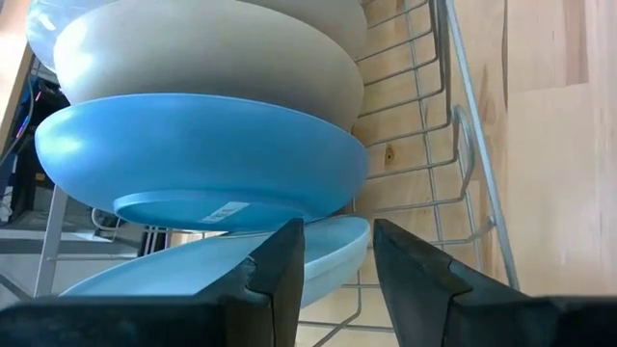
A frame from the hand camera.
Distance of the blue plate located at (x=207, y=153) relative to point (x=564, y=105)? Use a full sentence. A straight line from point (x=564, y=105) to the blue plate located at (x=207, y=153) would be 22 centimetres long.
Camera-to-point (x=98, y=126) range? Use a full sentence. The distance between the lens and point (x=98, y=126) is 13 centimetres.
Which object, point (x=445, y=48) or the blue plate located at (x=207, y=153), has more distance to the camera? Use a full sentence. Comparing point (x=445, y=48) with the blue plate located at (x=207, y=153), the object at greater depth is point (x=445, y=48).
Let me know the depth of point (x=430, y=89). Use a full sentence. The image puts point (x=430, y=89) at a depth of 25 centimetres.
